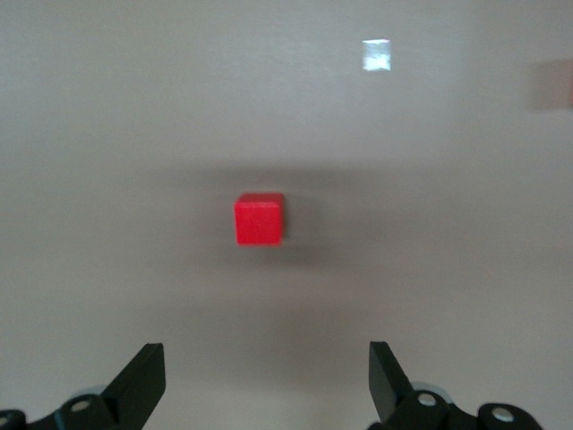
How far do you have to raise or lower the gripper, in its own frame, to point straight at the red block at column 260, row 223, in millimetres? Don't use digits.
Up by thirty-nine millimetres
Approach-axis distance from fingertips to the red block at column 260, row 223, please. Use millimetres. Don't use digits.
Two hundred nine millimetres
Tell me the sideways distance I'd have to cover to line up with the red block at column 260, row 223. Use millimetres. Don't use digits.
Left by twenty-one millimetres
